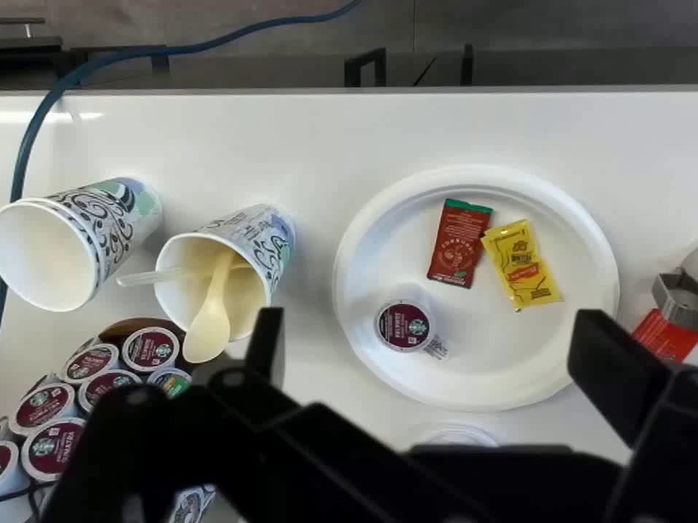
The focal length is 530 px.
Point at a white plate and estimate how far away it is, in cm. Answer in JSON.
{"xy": [499, 373], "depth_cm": 47.2}
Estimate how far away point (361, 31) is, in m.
1.205
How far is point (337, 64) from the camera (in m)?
1.242
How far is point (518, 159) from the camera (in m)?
0.397
